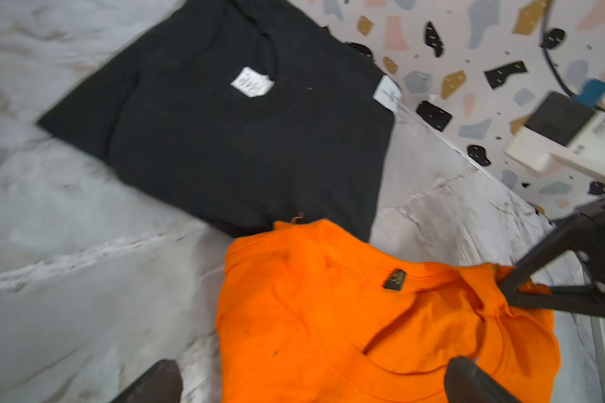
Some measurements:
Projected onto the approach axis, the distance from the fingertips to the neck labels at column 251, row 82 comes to 20 cm.
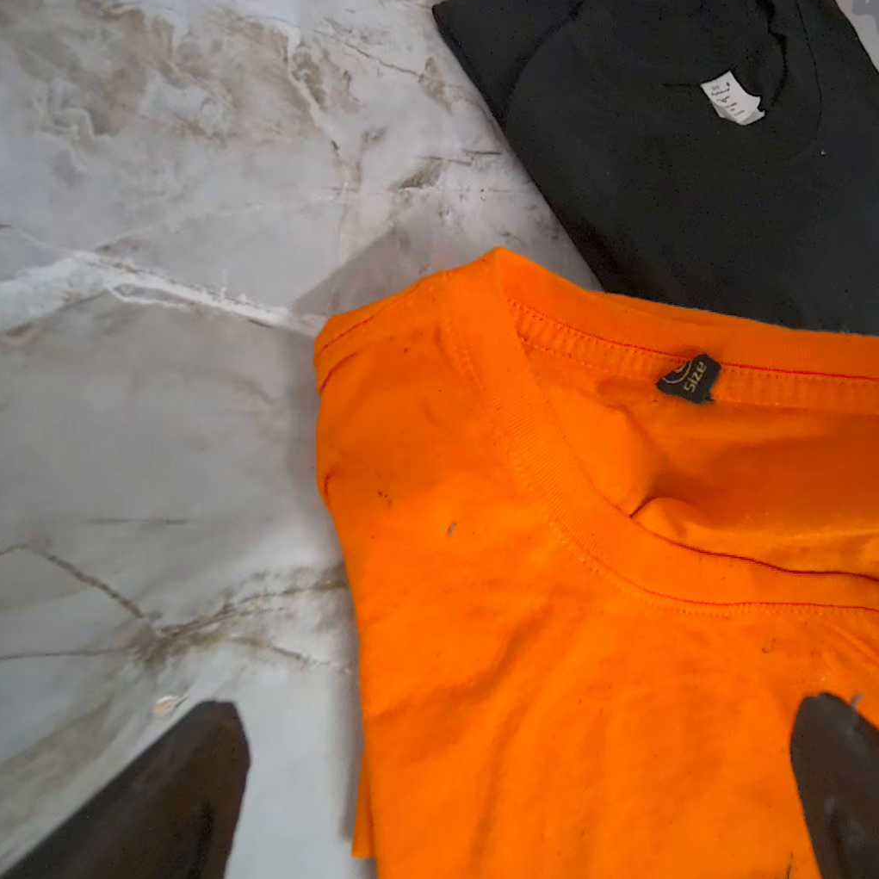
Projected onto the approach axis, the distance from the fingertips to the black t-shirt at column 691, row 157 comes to 21 cm.
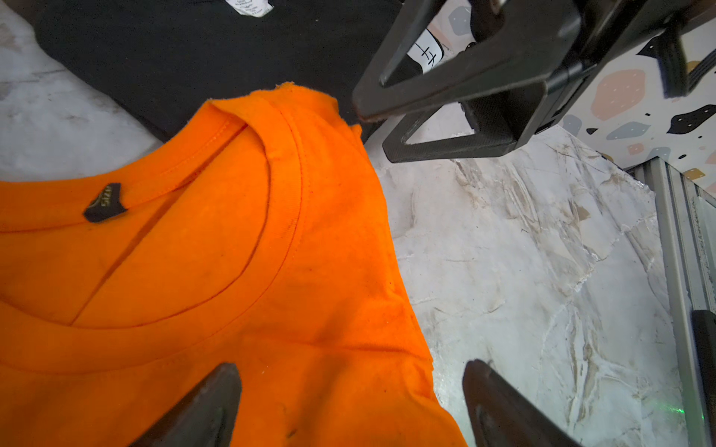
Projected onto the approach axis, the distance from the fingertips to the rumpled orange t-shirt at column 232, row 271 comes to 4 cm.
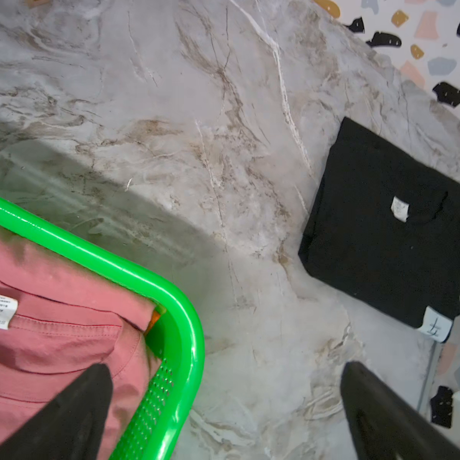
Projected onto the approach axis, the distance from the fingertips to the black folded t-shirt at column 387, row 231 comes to 27 cm.
